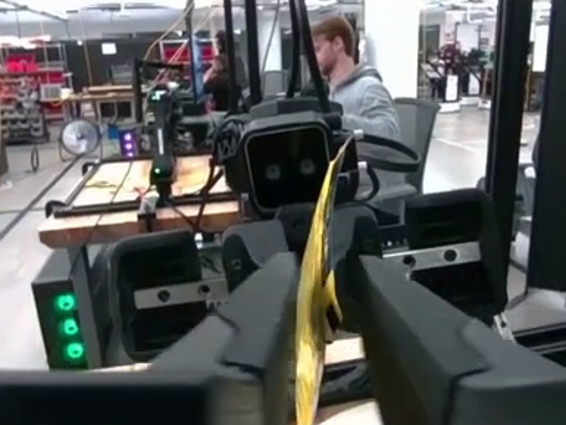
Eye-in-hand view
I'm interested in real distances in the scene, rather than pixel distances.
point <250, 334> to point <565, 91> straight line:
8 ft.
